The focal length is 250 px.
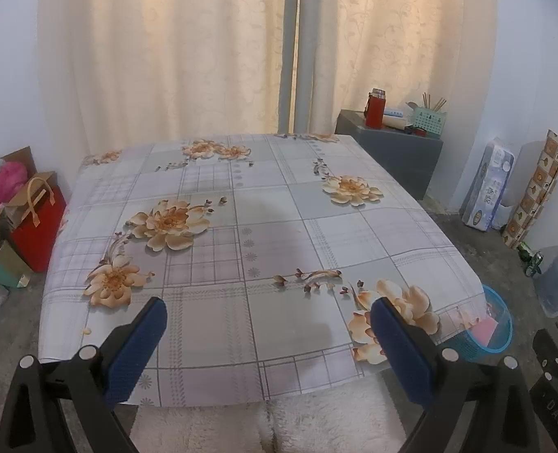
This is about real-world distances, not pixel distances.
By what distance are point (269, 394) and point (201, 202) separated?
304 mm

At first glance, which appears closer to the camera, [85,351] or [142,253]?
[85,351]

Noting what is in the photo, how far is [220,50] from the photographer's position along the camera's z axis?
865 mm

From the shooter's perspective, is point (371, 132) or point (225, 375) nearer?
point (225, 375)

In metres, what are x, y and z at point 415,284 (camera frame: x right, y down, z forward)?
(0.174, 0.072, 0.281)

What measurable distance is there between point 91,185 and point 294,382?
0.53 meters

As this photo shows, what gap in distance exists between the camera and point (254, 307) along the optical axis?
0.26 m

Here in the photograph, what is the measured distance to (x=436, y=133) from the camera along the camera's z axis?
1104 mm

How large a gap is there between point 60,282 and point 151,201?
0.682 feet

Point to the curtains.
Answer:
[167,39]

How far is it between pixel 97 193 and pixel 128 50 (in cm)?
88.6

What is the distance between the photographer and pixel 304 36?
85.2 centimetres

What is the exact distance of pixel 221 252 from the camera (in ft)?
1.04

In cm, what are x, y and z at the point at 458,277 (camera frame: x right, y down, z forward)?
(26.2, 7.2, 29.2)

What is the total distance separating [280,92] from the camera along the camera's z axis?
1070 millimetres

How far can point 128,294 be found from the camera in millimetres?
251

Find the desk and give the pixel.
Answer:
[265,218]

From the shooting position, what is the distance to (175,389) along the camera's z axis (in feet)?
0.60
